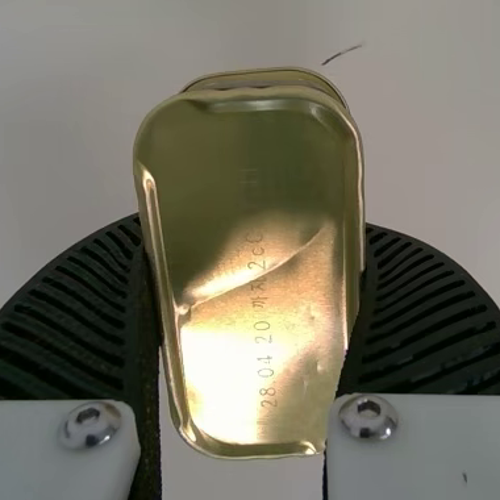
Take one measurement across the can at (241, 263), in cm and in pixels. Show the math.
Physical size ≈ 4.6 cm
Opposite edges: (153, 268), (365, 258)
Size in pixels = √((365 − 153)² + (268 − 258)²) = 212 px
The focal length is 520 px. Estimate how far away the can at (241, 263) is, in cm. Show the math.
Distance = focal length × physical size / size in pixels = 520 × 4.6 / 212 = 11.3 cm
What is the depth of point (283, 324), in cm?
11.7
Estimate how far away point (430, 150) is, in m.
0.257
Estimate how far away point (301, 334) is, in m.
0.118
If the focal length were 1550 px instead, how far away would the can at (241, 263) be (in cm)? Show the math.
Distance = focal length × physical size / size in pixels = 1550 × 4.6 / 212 = 33.6 cm
